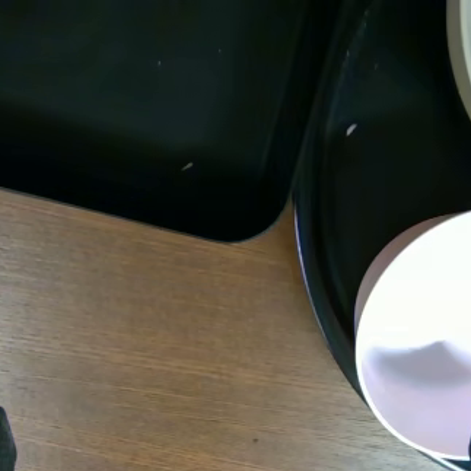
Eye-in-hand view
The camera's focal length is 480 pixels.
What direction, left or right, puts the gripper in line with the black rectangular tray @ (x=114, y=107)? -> Left, no doubt.
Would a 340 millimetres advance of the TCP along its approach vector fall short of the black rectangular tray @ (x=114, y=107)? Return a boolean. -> false
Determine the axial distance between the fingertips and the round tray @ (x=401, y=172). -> Looks like 161 millimetres.
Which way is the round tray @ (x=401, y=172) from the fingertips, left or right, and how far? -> It comes to 77 millimetres to the right.
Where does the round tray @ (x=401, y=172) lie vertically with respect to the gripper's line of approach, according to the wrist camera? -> Roughly 9 millimetres up.
